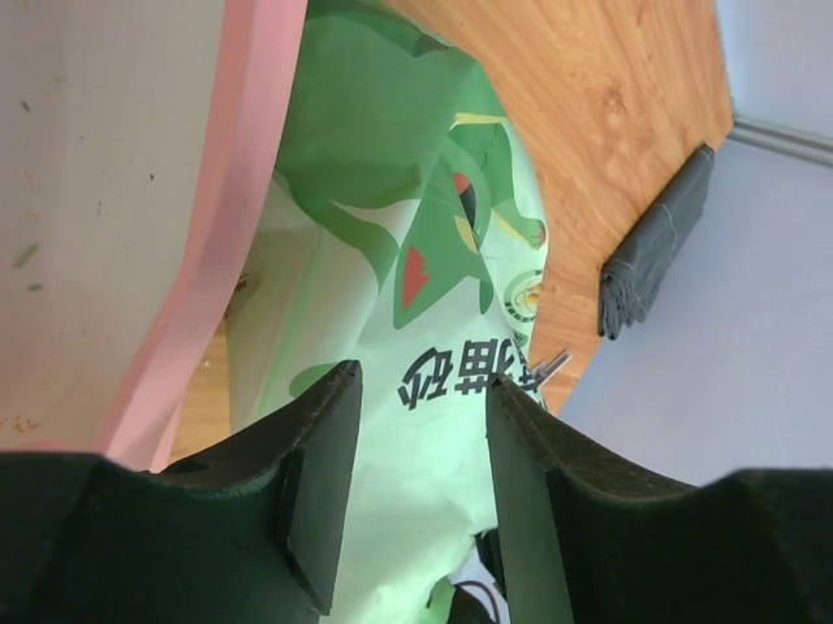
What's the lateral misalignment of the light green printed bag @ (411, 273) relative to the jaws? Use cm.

Estimate: 0.6 centimeters to the left.

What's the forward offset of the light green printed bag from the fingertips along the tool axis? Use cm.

About 6.3 centimeters.

